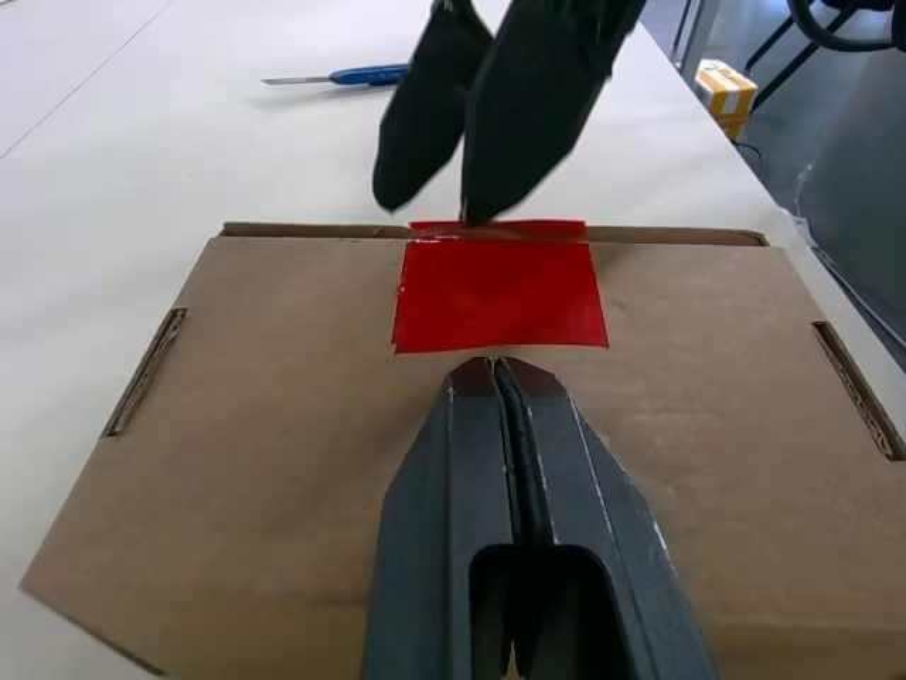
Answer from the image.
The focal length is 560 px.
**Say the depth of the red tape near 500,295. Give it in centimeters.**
It's roughly 12 cm from the lens.

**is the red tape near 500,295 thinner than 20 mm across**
Nope

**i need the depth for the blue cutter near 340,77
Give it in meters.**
0.39 m or so.

